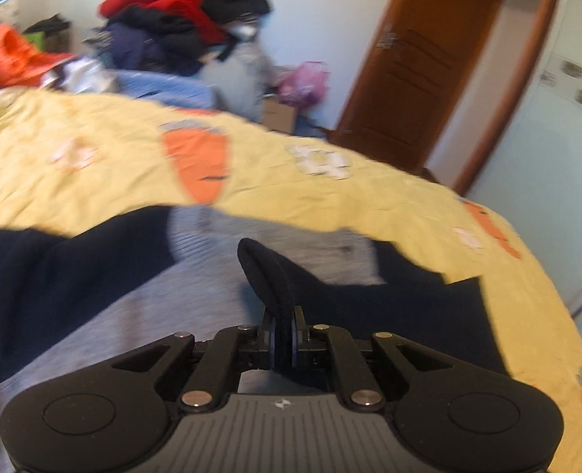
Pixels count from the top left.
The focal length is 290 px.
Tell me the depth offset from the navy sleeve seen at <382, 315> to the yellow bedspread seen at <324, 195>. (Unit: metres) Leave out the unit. 0.119
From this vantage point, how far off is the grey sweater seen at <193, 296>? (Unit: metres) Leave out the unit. 0.197
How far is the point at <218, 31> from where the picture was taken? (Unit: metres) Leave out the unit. 1.193
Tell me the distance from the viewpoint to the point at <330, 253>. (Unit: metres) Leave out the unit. 0.282
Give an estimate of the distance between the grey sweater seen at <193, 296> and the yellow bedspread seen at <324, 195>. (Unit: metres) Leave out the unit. 0.211
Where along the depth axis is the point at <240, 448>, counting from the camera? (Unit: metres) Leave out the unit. 0.043
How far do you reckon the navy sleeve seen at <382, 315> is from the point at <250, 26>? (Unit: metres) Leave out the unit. 1.682
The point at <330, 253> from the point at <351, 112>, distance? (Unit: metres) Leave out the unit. 1.999
